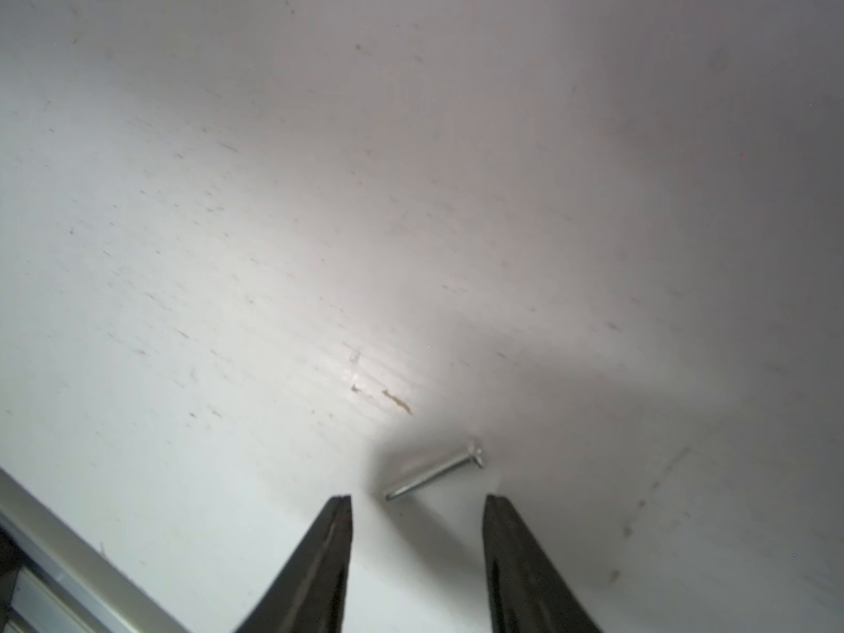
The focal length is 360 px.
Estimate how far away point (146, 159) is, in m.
0.117
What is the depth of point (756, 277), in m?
0.080
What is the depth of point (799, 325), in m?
0.079
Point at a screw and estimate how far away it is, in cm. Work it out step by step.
Pixel: (469, 456)
Edge pixels: (397, 482), (482, 451)
Apparent span = √((482 − 397)² + (482 − 451)²) = 90 px
True span ≈ 2.7 cm
Distance from the camera = focal length × true span ÷ apparent span = 360 × 2.7 ÷ 90 = 10.8 cm
